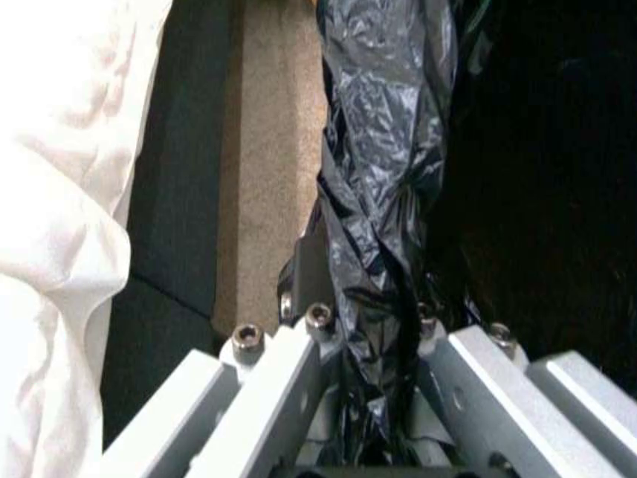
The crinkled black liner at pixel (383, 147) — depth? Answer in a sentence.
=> The camera is 0.091m from the crinkled black liner at pixel (383, 147).
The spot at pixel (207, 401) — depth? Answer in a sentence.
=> The camera is 0.075m from the spot at pixel (207, 401).
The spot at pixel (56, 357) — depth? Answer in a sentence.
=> The camera is 0.187m from the spot at pixel (56, 357).
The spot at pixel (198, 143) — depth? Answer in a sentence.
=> The camera is 0.452m from the spot at pixel (198, 143).
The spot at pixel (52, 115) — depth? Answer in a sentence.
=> The camera is 0.217m from the spot at pixel (52, 115).
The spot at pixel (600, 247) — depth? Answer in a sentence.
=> The camera is 0.191m from the spot at pixel (600, 247).
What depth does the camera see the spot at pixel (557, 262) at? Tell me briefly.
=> Close to 0.196m.
